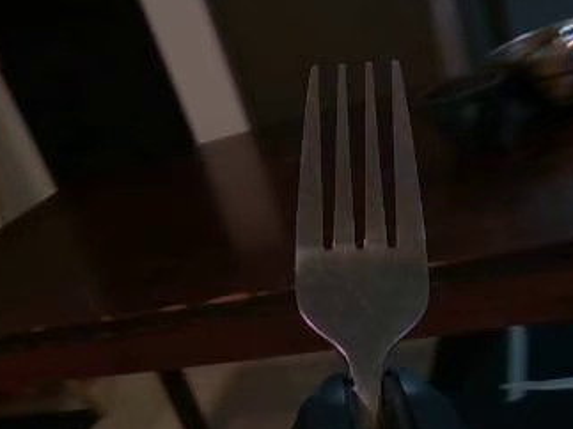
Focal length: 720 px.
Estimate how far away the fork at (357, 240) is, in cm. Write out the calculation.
Real size ≈ 2.2 cm
Opposite edges: (296, 244), (425, 237)
Apparent size = √((425 - 296)² + (244 - 237)²) = 129 px
Distance from the camera = focal length · real size / apparent size = 720 · 2.2 / 129 = 12.3 cm
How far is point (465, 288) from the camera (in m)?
0.538
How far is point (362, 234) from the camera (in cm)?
13.1
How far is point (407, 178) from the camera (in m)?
0.139
